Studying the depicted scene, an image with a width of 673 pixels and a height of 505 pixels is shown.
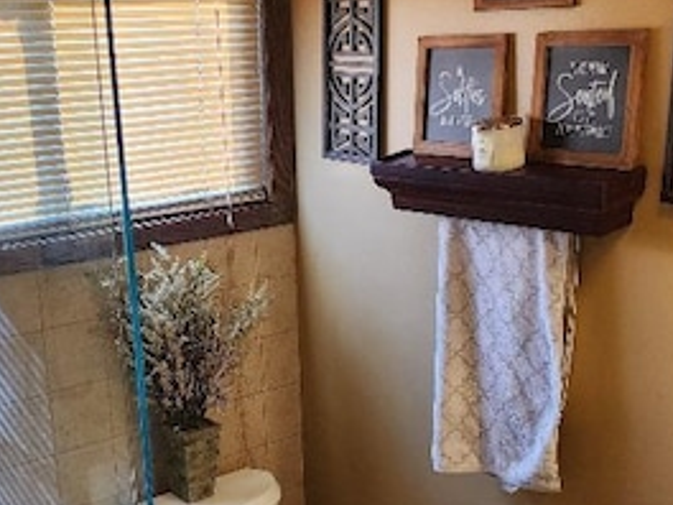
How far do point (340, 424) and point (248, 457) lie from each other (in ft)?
0.93

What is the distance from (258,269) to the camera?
2.99 m

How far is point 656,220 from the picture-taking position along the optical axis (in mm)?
2231

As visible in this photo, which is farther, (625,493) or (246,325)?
(246,325)

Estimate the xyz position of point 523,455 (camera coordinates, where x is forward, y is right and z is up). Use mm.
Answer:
(2447, 430, -470)

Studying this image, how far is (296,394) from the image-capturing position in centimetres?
313

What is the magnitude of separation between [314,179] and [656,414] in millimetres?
1140

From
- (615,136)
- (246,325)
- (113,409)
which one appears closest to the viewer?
(113,409)

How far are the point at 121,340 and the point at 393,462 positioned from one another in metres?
1.41

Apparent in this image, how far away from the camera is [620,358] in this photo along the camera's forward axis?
234cm

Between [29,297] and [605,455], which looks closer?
[29,297]

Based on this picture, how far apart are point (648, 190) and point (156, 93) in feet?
4.10

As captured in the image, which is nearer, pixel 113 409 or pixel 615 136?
pixel 113 409

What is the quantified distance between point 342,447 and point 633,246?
3.71ft

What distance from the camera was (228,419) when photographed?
9.70 ft

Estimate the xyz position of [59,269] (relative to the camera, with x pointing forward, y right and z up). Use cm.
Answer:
(179, -47, -3)

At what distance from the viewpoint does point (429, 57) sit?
2613mm

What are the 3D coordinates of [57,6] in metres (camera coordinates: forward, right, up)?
(1.64, -0.43, 0.37)

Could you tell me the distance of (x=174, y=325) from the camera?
2607 mm

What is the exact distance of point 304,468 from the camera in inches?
125

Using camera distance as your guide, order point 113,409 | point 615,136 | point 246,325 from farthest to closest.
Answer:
point 246,325 > point 615,136 > point 113,409

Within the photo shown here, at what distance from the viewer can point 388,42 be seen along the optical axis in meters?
2.71

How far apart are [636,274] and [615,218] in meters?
0.15
